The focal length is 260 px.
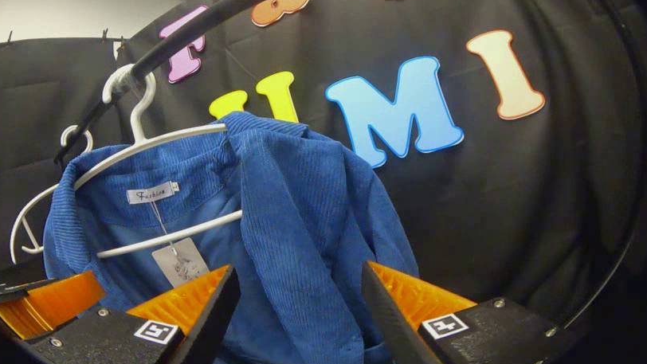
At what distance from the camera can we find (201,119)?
807 mm

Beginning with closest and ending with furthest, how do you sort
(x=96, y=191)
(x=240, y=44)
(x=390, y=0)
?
(x=96, y=191) < (x=390, y=0) < (x=240, y=44)

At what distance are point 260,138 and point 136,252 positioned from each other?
0.587ft

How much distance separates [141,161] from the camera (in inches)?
8.02

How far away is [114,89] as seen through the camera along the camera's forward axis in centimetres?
16.6

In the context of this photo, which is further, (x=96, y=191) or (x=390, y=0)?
(x=390, y=0)

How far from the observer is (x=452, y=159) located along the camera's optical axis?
2.166ft

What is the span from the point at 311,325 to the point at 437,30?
0.829 m

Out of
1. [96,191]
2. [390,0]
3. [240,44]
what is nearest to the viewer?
[96,191]

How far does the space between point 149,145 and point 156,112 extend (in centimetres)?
87.8

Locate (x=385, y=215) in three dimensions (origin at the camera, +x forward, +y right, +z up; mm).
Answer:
(245, 61, -38)

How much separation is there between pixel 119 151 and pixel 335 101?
612 mm

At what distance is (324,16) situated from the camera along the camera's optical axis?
639mm

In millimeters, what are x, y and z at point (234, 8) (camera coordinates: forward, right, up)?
(119, -54, 124)

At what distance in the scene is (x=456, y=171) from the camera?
2.179ft

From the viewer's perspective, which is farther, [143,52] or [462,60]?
[143,52]

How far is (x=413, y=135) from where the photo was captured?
26.55 inches

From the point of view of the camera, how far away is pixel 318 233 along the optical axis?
22.6 centimetres

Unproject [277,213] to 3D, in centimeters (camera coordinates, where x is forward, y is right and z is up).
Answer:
(19.6, -3.5, -2.9)

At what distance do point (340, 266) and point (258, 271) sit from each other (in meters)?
0.079

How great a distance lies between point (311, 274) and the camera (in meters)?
0.205

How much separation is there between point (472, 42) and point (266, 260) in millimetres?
806

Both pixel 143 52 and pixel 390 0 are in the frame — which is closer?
pixel 390 0
